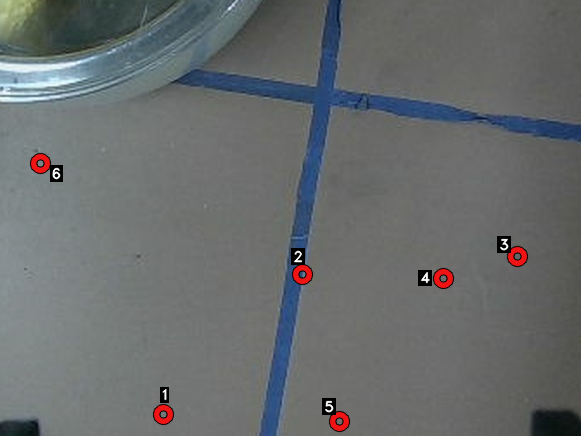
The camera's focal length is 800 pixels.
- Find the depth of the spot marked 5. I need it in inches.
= 19.6
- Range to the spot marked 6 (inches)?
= 18.1
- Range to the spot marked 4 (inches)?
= 19.2
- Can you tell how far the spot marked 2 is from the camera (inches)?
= 19.0
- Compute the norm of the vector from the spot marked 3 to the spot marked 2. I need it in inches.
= 5.0
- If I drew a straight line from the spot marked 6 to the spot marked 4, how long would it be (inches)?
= 9.7
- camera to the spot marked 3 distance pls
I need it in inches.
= 19.2
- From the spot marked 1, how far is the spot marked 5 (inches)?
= 4.1
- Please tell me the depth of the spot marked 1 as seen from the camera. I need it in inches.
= 19.3
